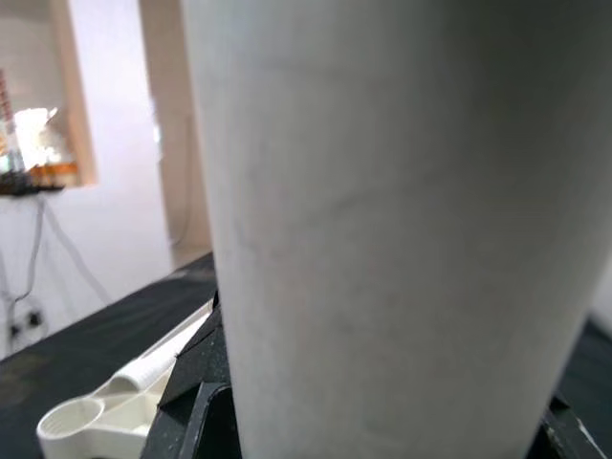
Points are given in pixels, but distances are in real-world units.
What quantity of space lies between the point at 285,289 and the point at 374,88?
2.7 centimetres

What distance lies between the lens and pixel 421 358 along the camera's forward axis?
2.01 inches

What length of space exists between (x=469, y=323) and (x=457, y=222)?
14mm

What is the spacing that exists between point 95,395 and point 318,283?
0.440m

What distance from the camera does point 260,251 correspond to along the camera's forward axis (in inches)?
2.04

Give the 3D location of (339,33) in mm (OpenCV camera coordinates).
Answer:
(4, -20, 41)

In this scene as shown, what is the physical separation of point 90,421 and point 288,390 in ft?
1.316

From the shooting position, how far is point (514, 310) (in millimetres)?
49

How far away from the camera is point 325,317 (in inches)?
2.01

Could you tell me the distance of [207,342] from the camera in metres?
0.076

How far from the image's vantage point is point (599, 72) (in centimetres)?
4.1

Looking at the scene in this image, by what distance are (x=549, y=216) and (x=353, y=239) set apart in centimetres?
2.3

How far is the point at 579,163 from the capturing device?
0.044 meters

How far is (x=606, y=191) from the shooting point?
46 mm

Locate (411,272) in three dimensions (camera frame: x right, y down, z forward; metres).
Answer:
(0.013, 0.006, 0.047)

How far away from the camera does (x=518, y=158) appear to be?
42 mm

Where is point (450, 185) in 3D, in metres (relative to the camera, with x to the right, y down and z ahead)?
(0.016, -0.004, 0.043)
